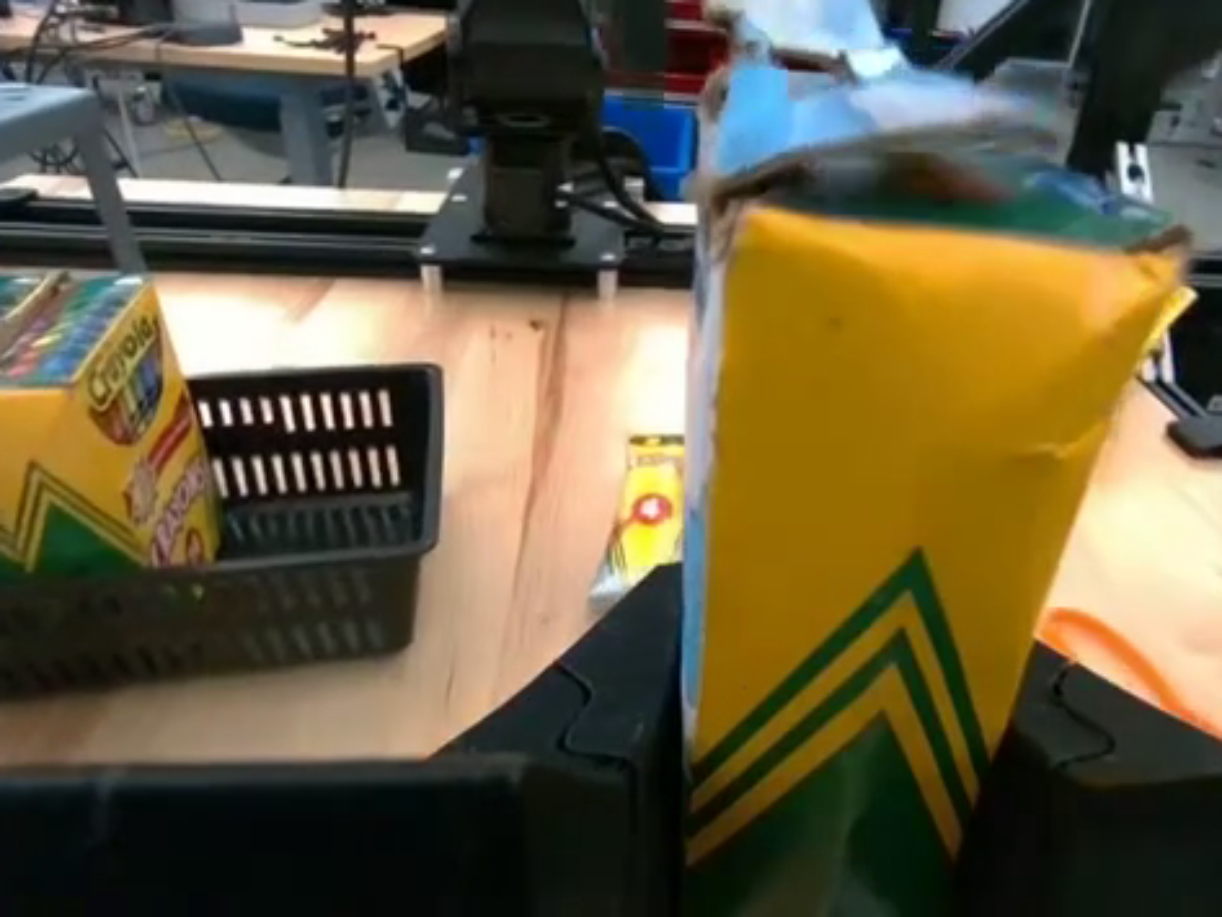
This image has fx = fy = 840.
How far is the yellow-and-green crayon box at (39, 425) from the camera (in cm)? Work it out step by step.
Actual size ≈ 7.5 cm
Edges: (26, 301), (55, 570)
Size in the image = √((55 - 26)² + (570 - 301)²) = 271 px
Depth = focal length · actual size / size in the image = 840 · 7.5 / 271 = 23.2 cm
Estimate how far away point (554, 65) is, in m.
0.45
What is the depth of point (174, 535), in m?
0.26
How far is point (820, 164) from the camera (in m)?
0.05
